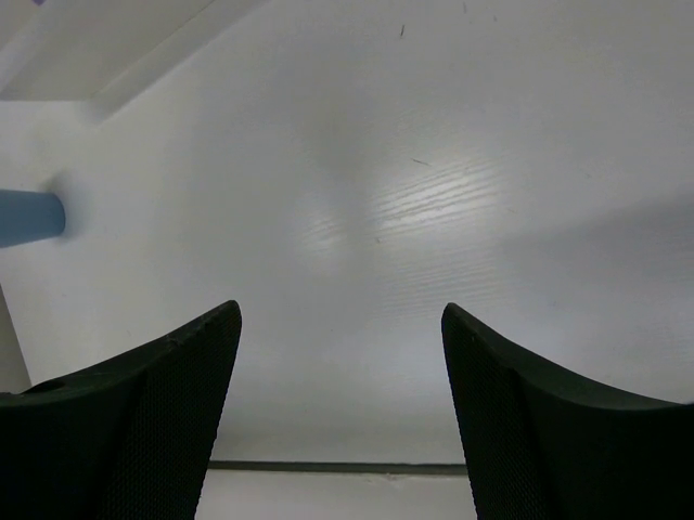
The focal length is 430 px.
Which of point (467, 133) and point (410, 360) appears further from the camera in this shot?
point (410, 360)

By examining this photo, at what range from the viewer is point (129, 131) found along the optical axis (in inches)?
18.76

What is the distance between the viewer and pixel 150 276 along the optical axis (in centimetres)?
49.8

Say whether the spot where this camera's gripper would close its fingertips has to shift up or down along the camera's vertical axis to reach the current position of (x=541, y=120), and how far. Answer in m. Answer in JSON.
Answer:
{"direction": "up", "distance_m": 0.110}

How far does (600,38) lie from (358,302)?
254mm

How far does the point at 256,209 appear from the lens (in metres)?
0.406

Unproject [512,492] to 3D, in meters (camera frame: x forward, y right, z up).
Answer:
(0.082, 0.030, -0.046)

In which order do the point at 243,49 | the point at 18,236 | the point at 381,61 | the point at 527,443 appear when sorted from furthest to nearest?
the point at 18,236
the point at 243,49
the point at 381,61
the point at 527,443

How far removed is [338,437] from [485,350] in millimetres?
340

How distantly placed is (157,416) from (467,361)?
0.248 feet

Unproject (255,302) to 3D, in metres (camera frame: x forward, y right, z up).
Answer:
(0.425, -0.101, -0.046)

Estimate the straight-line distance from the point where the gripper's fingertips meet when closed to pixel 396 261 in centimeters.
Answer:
20.1

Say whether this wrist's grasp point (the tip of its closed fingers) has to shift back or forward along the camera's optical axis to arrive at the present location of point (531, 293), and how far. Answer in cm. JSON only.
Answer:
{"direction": "forward", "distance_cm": 15.1}

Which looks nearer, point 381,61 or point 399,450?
point 381,61

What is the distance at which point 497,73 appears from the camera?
0.290 metres

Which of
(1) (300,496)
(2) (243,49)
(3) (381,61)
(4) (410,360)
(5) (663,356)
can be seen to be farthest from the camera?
(1) (300,496)

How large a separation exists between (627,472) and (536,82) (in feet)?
0.922

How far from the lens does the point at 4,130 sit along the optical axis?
60.2cm

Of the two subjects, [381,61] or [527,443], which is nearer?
[527,443]

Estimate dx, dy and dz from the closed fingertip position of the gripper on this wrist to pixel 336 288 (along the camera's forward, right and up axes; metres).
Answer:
(0.228, -0.012, -0.009)

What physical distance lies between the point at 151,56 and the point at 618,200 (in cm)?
45.1

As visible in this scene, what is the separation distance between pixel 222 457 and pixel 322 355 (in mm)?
207

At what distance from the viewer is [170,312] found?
49.1cm

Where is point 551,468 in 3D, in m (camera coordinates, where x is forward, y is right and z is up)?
(0.066, 0.031, -0.033)

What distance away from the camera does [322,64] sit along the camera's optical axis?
0.350m

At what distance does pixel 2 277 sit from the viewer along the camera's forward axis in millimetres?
675

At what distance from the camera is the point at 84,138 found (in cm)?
51.8
